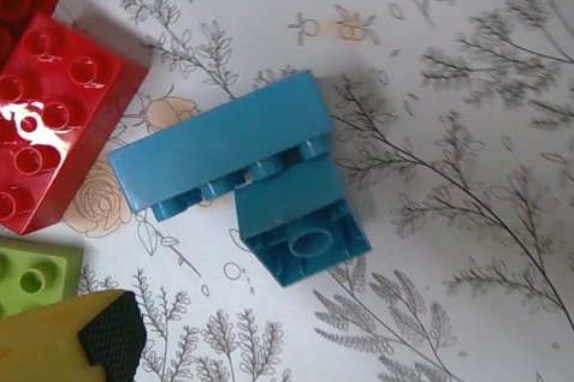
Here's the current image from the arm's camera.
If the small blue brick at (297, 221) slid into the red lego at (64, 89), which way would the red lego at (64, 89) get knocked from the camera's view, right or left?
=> Left.
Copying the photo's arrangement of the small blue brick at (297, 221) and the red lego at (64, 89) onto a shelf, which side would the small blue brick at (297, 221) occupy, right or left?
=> Right.
